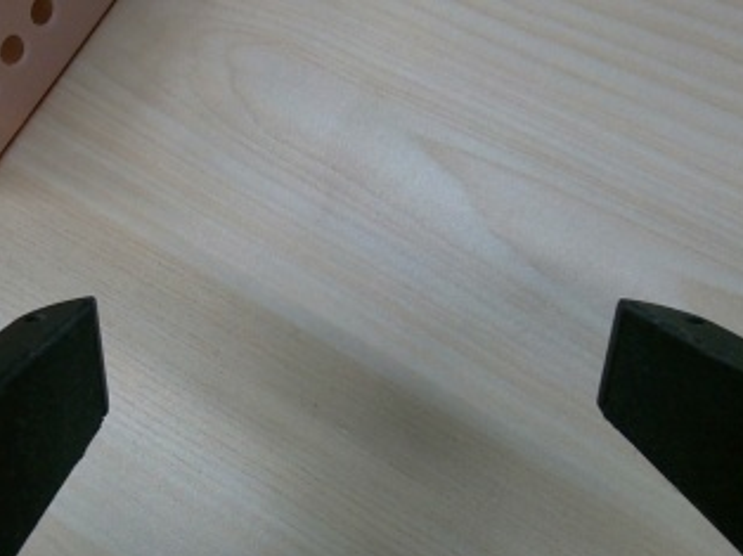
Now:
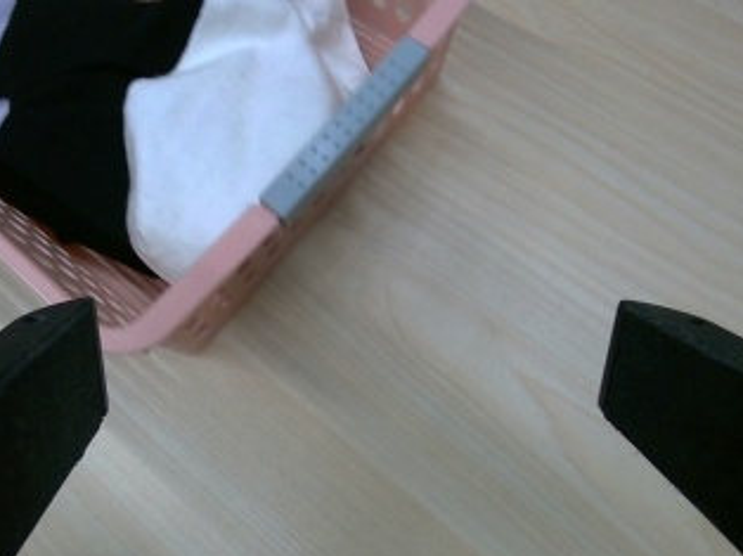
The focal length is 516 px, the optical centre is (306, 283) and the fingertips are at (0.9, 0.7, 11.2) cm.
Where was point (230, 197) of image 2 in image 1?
out of view
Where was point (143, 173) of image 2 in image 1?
out of view
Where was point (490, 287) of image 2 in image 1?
[371, 37]
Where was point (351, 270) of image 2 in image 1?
[177, 47]
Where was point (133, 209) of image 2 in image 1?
out of view
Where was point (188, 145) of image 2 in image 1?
out of view
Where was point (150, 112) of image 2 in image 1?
out of view
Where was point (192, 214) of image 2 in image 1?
out of view
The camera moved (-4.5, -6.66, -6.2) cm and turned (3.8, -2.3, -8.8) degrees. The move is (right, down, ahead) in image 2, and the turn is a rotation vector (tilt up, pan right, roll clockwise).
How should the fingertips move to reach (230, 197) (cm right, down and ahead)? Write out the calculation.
In image 1: out of view, so can't triangulate
Depth ≈ 19.8 cm
Right of the camera = (x − centre x) × depth / focal length = (230 − 306) × 19.8 / 516 = -2.9 cm
Down from the camera = (y − centre y) × depth / focal length = (197 − 283) × 19.8 / 516 = -3.3 cm
Offset = (right, down, depth) − fingertips = (-2.9, -3.3, 19.8) − (0.9, 0.7, 11.2) = (-3.8, -4.0, 8.6) cm
If I closed now, would that point be between the fingertips? no
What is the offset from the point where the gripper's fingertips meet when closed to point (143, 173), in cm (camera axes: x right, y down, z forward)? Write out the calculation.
In image 1: out of view, so can't triangulate
Depth ≈ 19.9 cm
Right of the camera = (x − centre x) × depth / focal length = (143 − 306) × 19.9 / 516 = -6.3 cm
Down from the camera = (y − centre y) × depth / focal length = (173 − 283) × 19.9 / 516 = -4.2 cm
Offset = (right, down, depth) − fingertips = (-6.3, -4.2, 19.9) − (0.9, 0.7, 11.2) = (-7.2, -4.9, 8.7) cm
If I closed now, would that point be between the fingertips? no
